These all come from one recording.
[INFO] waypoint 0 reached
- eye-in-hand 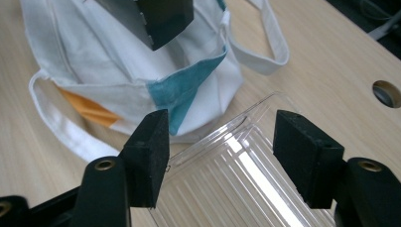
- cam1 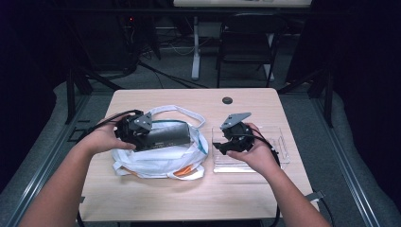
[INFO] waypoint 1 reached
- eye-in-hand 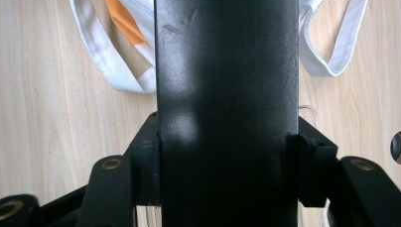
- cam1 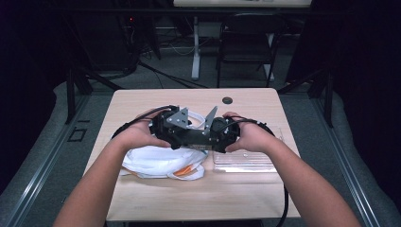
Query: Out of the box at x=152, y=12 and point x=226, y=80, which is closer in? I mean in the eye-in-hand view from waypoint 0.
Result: The box at x=152, y=12.
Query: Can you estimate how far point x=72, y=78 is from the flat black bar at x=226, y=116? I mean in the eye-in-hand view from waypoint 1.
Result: 20.8 centimeters.
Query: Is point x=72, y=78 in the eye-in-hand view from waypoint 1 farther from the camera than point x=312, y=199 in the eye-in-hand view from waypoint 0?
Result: Yes.
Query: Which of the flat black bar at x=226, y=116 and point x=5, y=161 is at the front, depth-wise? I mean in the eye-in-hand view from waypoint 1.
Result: The flat black bar at x=226, y=116.
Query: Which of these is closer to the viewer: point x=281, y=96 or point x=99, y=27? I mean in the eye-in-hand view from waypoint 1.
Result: Point x=281, y=96.
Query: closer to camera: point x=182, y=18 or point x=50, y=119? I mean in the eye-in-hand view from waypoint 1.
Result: Point x=182, y=18.
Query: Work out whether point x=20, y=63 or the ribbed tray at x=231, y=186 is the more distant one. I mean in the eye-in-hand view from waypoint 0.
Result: Point x=20, y=63.
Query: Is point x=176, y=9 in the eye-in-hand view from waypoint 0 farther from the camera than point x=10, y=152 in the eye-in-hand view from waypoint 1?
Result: No.
